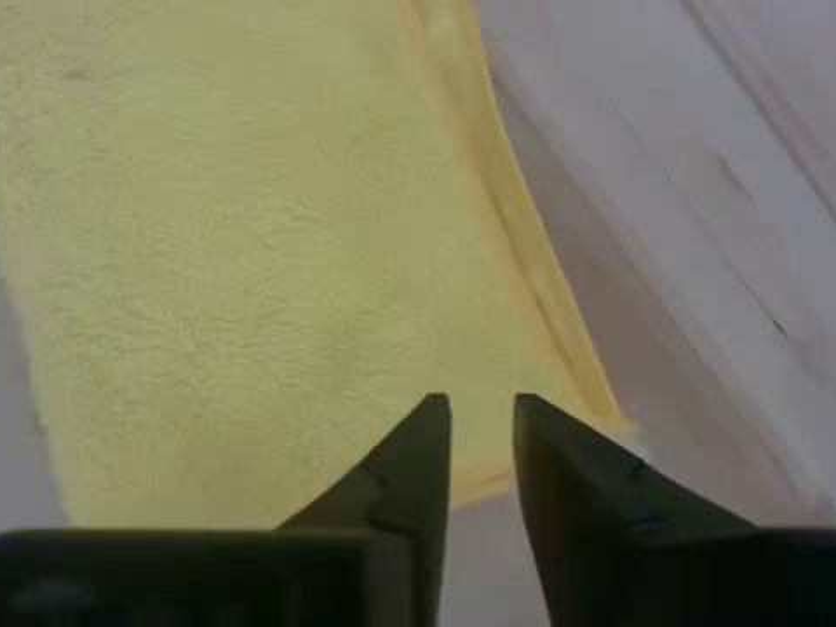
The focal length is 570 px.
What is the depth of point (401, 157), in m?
0.179
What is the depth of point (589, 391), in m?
0.179
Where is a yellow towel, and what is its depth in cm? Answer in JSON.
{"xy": [279, 263], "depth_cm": 16.9}
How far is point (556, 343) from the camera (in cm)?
17.9
